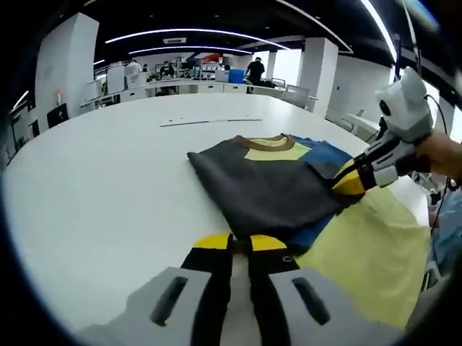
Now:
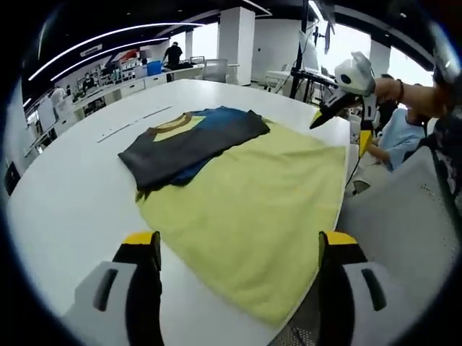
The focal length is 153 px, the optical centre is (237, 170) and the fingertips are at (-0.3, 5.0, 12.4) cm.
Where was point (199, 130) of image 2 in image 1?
[308, 165]
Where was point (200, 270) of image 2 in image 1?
out of view
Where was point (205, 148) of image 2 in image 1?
[322, 197]
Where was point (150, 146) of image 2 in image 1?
[241, 163]
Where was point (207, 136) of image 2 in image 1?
[321, 180]
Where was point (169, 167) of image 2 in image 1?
[276, 211]
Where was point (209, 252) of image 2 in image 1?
out of view
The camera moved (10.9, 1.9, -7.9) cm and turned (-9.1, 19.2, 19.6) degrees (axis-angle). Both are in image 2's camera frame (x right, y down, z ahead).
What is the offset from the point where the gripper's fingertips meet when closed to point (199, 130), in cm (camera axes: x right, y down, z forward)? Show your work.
In image 1: (308, 165)
Lens distortion: too large to triangulate
Depth: about 33.0 cm
Right of the camera: about -8.6 cm
Down from the camera: about -9.2 cm
From the fingertips = (right, down, depth) - fingertips = (-8.6, -9.2, 33.0) - (-0.3, 5.0, 12.4) = (-8.3, -14.2, 20.6) cm
Between the fingers? no
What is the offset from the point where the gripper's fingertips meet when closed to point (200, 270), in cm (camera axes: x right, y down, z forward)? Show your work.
In image 1: out of view, so can't triangulate
Depth: about 13.1 cm
Right of the camera: about -3.9 cm
Down from the camera: about 10.5 cm
From the fingertips = (right, down, depth) - fingertips = (-3.9, 10.5, 13.1) - (-0.3, 5.0, 12.4) = (-3.6, 5.5, 0.7) cm
Between the fingers? no
